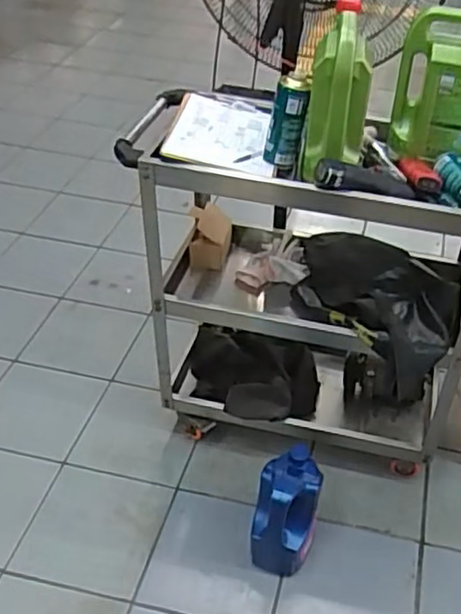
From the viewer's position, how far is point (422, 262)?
1660 mm

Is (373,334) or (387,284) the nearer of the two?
(373,334)

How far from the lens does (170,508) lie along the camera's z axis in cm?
164.2

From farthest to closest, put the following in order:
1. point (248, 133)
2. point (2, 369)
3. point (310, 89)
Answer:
point (2, 369) → point (248, 133) → point (310, 89)

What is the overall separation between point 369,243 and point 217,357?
0.514m

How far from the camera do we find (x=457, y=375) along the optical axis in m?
1.418

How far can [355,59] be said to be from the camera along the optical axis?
117.2cm

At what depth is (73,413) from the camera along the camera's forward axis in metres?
1.901

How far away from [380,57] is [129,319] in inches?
43.39

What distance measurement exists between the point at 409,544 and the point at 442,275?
0.676 m

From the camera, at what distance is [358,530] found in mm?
1610

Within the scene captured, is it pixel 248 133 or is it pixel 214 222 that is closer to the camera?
pixel 248 133

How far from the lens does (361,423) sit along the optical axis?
1.711m

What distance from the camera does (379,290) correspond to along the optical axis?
1582 millimetres

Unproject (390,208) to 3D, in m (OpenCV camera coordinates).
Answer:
(0.295, -0.180, 1.216)

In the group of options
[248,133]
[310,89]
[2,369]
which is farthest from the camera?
[2,369]

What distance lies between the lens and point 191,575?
1528mm

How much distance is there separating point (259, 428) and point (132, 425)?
38.8cm

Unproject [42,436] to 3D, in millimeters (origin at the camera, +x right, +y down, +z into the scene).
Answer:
(-512, 356, 1842)

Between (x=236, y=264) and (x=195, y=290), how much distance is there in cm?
12.2

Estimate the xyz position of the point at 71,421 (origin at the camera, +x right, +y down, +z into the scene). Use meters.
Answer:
(-0.442, 0.323, 1.880)

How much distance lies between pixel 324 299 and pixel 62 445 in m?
0.822

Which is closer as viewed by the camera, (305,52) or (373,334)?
(373,334)
